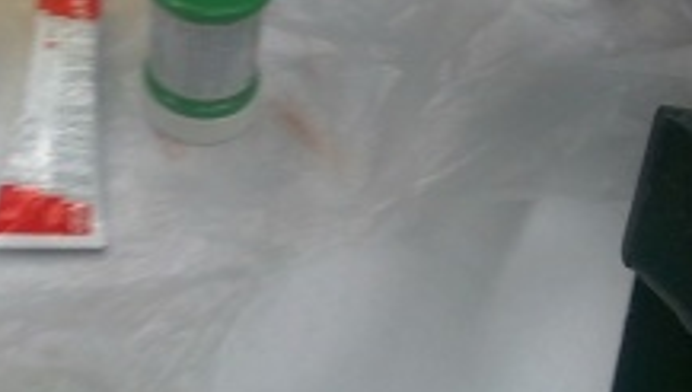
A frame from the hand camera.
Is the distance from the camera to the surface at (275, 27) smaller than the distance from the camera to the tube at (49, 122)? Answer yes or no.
no
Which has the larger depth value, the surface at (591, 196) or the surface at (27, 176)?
surface at (591, 196)
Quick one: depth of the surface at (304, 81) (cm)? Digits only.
25.7
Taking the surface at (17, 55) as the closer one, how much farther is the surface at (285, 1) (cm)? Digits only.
5.4
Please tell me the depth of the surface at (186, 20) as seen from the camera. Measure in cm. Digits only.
19.2
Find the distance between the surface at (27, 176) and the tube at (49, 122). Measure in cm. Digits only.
2.2
